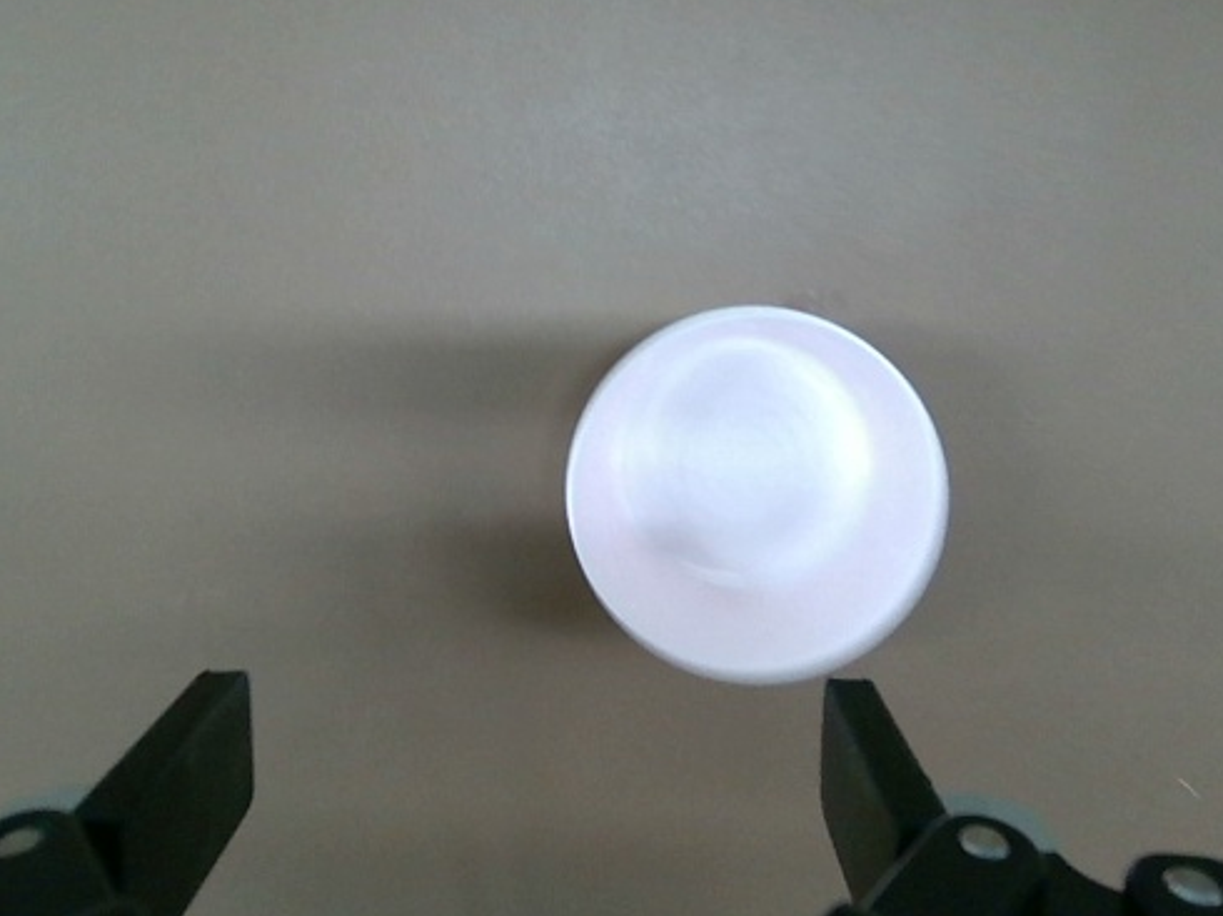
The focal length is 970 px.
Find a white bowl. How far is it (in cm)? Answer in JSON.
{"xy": [757, 480], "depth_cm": 34.5}
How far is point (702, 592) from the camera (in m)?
0.346
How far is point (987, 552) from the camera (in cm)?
35.0
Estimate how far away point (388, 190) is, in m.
0.341
